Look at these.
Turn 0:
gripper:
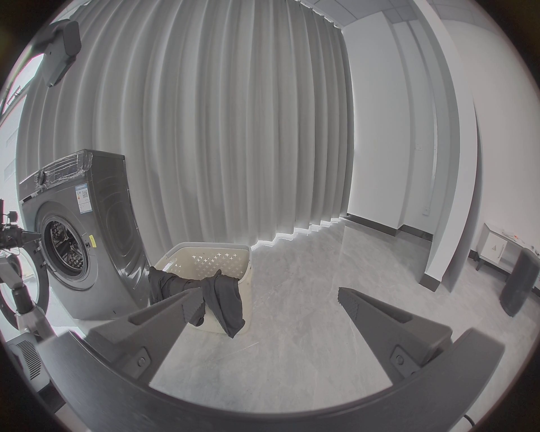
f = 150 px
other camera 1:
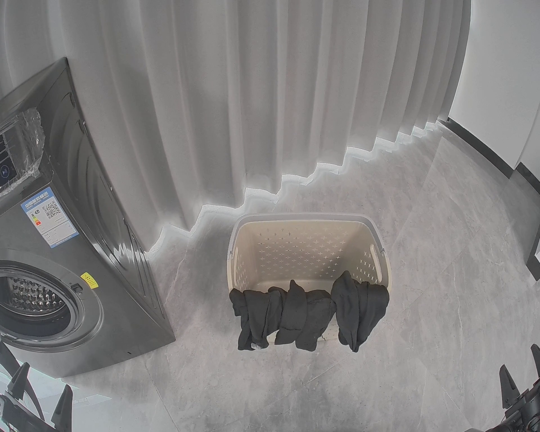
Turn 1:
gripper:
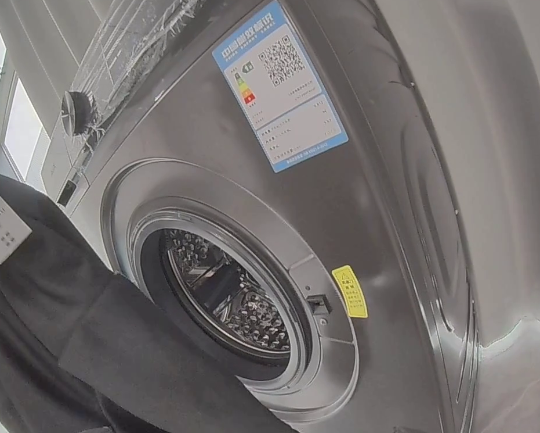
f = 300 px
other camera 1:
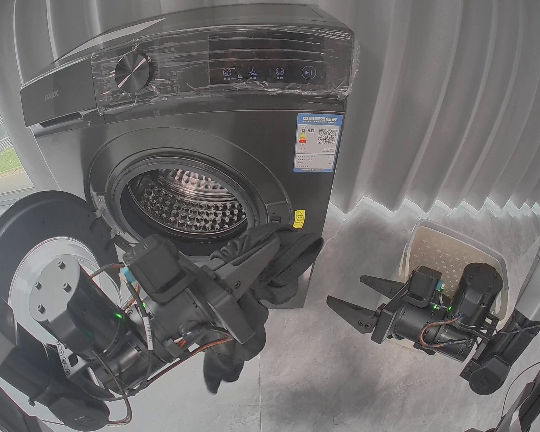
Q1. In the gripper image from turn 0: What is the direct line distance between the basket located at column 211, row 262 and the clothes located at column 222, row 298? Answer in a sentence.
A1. Measured point to point, the basket located at column 211, row 262 and the clothes located at column 222, row 298 are 32.9cm apart.

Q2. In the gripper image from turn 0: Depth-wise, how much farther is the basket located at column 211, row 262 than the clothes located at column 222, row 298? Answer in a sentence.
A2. The range offset of the basket located at column 211, row 262 beyond the clothes located at column 222, row 298 is 29.2cm.

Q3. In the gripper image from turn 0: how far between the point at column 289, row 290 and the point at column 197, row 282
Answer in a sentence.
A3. A straight line from the point at column 289, row 290 to the point at column 197, row 282 would be 57.4cm long.

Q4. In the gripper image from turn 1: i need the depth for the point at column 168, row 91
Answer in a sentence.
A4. The point at column 168, row 91 has a depth from the camera of 26.6cm.

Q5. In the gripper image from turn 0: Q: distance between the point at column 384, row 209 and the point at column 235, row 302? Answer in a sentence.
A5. distance from the point at column 384, row 209 to the point at column 235, row 302 is roughly 188.7cm

